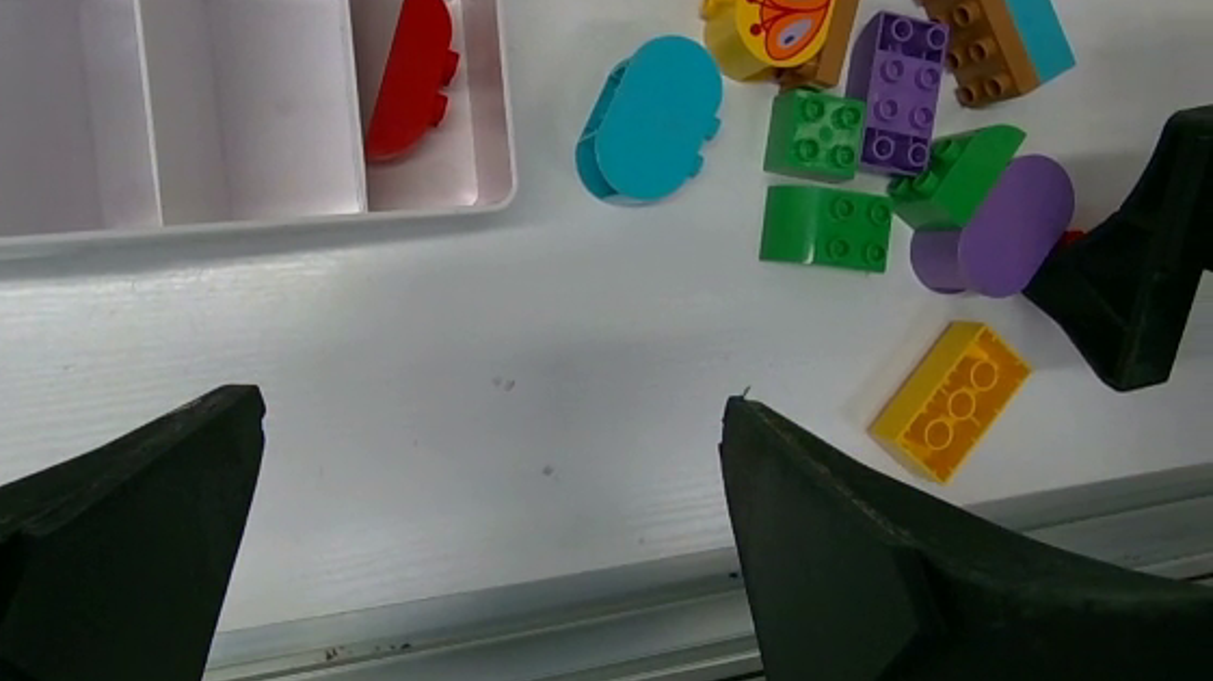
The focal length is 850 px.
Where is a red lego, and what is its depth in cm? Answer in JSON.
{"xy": [422, 65], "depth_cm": 29.2}
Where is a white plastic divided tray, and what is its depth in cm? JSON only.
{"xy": [124, 70], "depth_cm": 30.4}
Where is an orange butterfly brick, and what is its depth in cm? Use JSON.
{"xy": [768, 7], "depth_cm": 31.7}
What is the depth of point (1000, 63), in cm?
34.1
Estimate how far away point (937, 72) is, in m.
0.342
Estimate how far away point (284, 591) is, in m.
0.330
